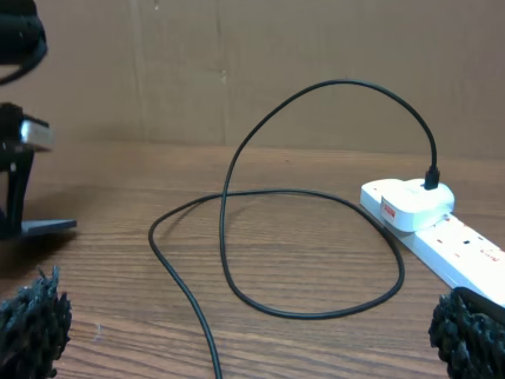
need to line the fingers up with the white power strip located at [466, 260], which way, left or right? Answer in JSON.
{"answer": "right"}
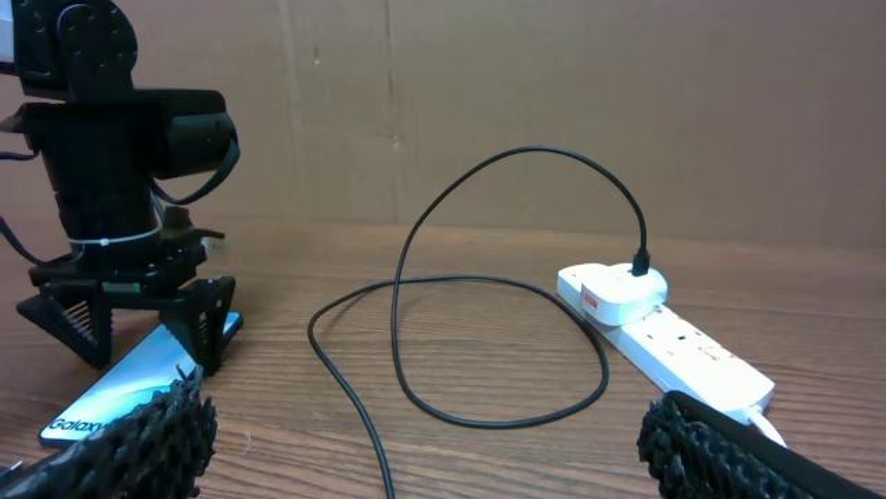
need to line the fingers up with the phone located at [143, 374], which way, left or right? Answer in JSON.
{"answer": "left"}
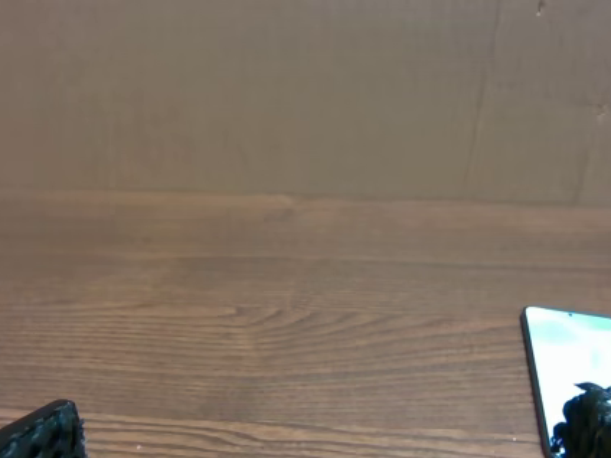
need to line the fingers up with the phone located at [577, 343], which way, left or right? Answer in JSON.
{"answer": "right"}
